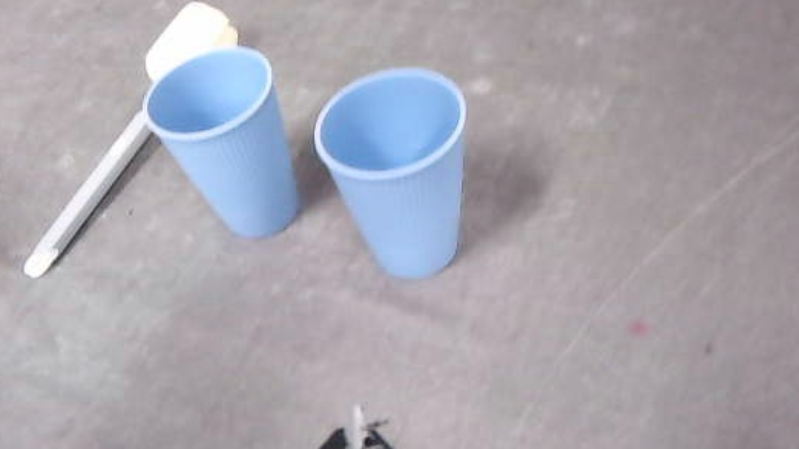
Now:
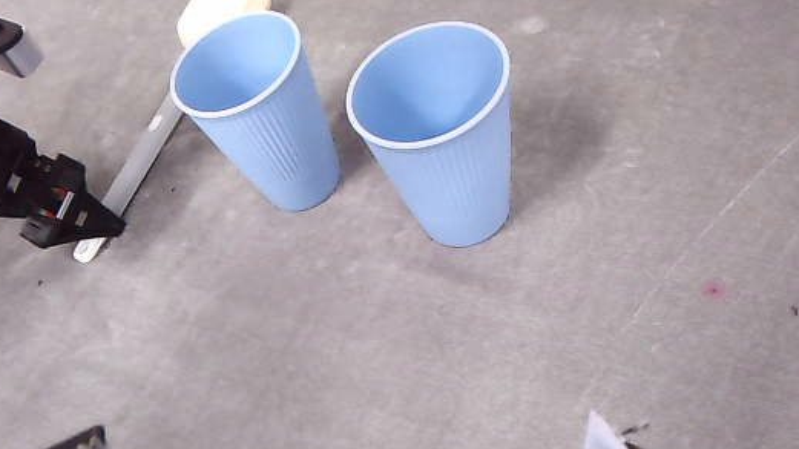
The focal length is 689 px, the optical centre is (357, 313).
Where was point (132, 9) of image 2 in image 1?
[98, 41]
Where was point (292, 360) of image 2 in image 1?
[243, 380]
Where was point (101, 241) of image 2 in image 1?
[54, 257]
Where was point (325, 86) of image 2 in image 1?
[288, 125]
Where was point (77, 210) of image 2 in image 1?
moved
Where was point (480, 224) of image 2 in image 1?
[430, 258]
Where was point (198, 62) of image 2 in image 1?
[172, 86]
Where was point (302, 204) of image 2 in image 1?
[261, 232]
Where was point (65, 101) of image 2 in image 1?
[23, 122]
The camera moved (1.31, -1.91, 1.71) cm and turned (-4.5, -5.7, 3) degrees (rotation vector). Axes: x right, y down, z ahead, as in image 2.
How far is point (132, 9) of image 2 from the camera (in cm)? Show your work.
In image 1: (98, 41)
Lens distortion: small
Corrected for the turn = (98, 41) rotated by (4.5, 5.7, -3) degrees = (151, -1)
Shift in x = 151 - 132 = 19 px
Pixels from centre = 151 - 357 = -206 px
Depth = (focal length * move right - pixels from centre * move ahead) / shift = (689 * 1.31 - (-206) * 1.71) / 19 = (902.59 - (-352.26)) / 19 = 1254.85 / 19 = 66.0 cm
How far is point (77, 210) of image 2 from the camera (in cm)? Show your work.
In image 1: it moved, so can't triangulate
Depth by eye: about 47.4 cm
